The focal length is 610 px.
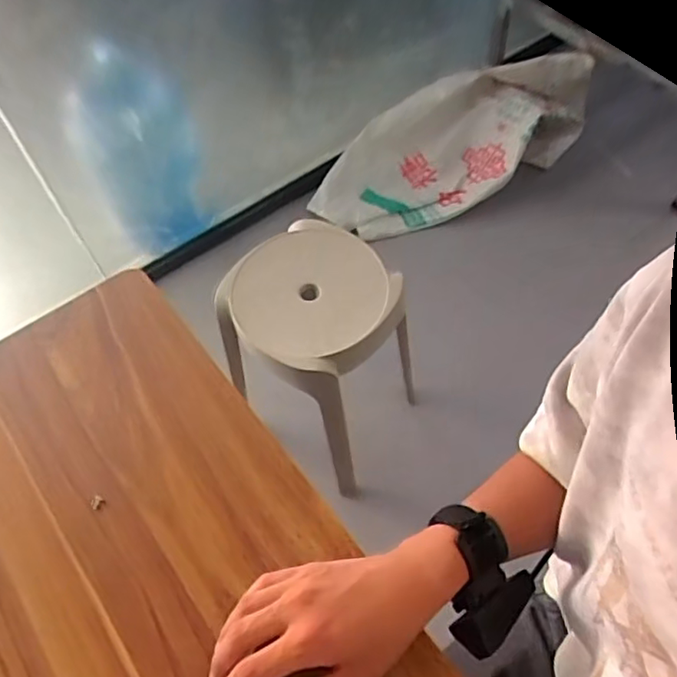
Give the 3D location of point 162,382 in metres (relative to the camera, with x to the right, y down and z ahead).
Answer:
(-0.160, 0.040, 0.555)

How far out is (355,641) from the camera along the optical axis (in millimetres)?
395

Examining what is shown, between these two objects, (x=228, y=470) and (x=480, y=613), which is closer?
(x=480, y=613)

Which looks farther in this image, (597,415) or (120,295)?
(120,295)

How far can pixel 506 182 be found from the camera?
64.29 inches

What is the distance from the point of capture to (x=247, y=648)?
400mm

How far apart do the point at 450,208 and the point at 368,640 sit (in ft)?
4.567

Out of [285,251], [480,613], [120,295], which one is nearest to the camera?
[480,613]

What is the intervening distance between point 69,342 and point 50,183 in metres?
0.916

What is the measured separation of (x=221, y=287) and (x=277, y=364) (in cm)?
17.1

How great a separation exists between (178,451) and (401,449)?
1245 millimetres

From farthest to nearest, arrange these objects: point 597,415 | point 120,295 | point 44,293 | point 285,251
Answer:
1. point 44,293
2. point 285,251
3. point 120,295
4. point 597,415

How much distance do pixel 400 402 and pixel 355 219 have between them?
1.677 feet

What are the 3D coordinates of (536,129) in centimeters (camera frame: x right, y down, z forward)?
(51.5, -54.3, 158.6)

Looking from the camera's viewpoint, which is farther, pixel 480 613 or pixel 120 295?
pixel 120 295

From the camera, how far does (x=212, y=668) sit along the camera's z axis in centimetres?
41.4

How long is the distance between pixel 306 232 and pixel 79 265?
0.790 meters

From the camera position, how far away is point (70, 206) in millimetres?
1405

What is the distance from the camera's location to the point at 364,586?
1.337 ft

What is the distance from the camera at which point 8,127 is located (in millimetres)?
1219

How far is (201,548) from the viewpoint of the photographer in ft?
1.562

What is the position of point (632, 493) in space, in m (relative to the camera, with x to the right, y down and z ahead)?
(0.149, 0.079, 0.311)

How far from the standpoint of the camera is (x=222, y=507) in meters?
0.494
